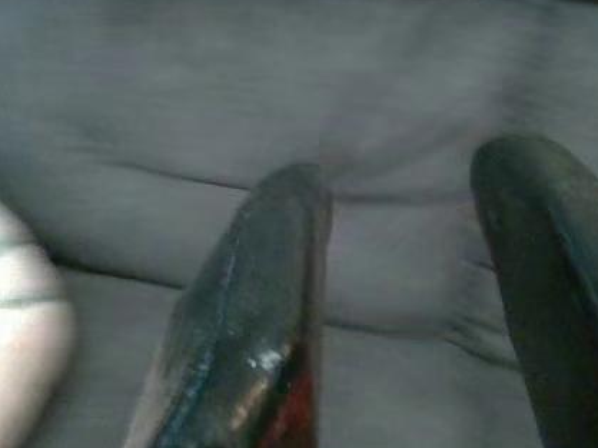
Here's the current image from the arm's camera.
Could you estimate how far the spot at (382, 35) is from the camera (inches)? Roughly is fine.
19 in

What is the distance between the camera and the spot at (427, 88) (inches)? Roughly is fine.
19 in

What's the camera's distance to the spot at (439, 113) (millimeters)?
496 mm

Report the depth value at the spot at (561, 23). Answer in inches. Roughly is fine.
18 in

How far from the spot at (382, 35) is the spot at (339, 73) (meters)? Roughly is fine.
0.05 m

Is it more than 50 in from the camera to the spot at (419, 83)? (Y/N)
N

